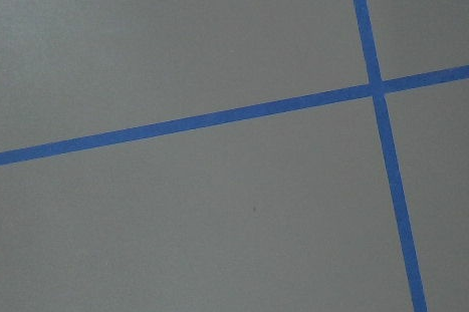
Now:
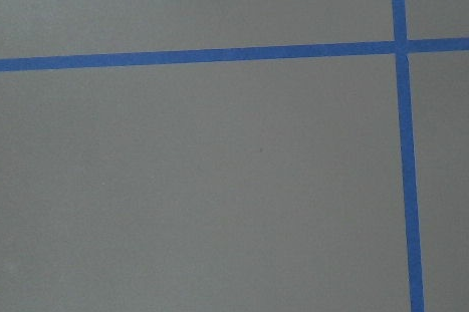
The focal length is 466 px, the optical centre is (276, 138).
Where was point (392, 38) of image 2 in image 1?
[367, 81]
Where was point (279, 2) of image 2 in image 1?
[252, 61]
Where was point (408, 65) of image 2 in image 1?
[386, 105]
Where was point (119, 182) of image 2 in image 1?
[122, 258]
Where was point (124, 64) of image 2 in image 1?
[109, 143]
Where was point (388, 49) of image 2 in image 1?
[364, 93]
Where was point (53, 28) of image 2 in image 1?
[35, 117]
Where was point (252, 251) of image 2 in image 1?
[261, 307]
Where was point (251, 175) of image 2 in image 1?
[249, 233]
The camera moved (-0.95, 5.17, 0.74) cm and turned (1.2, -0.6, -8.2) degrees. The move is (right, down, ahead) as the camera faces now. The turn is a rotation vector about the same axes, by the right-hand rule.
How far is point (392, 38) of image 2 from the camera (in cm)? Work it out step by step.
Same point in image 1: (367, 81)
Lens distortion: small
Corrected for the turn = (367, 81) rotated by (-1.2, 0.6, 8.2) degrees = (378, 105)
Shift in y = 105 - 38 = 67 px
Pixels from centre = 105 - 138 = -33 px
Depth = (focal length · move down - pixels from centre · move ahead) / shift = (466 · 5.17 - (-33) · 0.74) / 67 = (2409.22 - (-24.42)) / 67 = 2433.64 / 67 = 36.3 cm
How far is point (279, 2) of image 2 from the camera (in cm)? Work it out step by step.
Same point in image 1: (252, 61)
Lens distortion: small
Corrected for the turn = (252, 61) rotated by (-1.2, 0.6, 8.2) degrees = (267, 69)
Shift in y = 69 - 2 = 67 px
Pixels from centre = 69 - 138 = -69 px
Depth = (focal length · move down - pixels from centre · move ahead) / shift = (466 · 5.17 - (-69) · 0.74) / 67 = (2409.22 - (-51.06)) / 67 = 2460.28 / 67 = 36.7 cm
